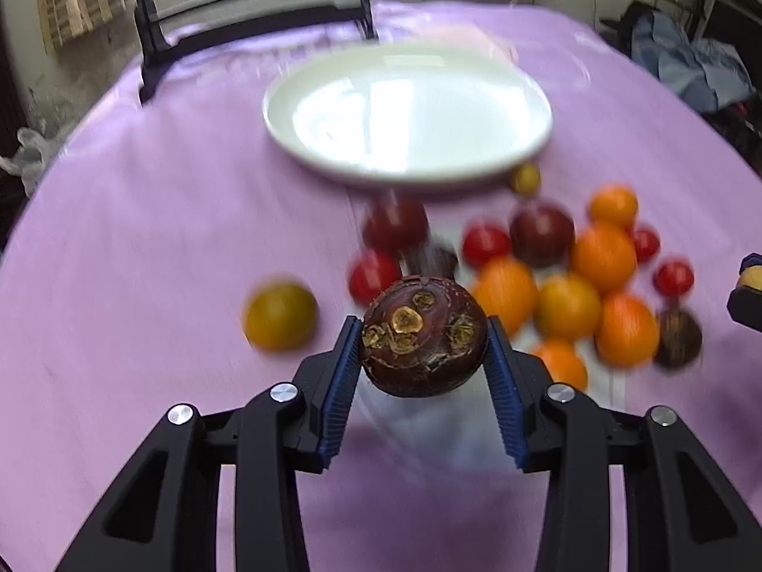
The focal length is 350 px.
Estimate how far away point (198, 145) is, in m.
0.28
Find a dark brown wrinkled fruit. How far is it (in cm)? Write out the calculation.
Location: (424, 331)
Endpoints: (362, 335), (486, 338)
Apparent size = √((486 - 362)² + (338 - 335)²) = 124 px
Actual size ≈ 4.0 cm
Depth = focal length · actual size / apparent size = 350 · 4.0 / 124 = 11.3 cm
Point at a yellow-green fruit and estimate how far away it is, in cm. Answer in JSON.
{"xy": [280, 316], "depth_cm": 15.6}
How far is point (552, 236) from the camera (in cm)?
19.6
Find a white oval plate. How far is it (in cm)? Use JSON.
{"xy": [395, 113], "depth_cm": 31.4}
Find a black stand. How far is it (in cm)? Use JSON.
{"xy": [159, 56], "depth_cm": 37.6}
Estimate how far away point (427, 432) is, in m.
0.15
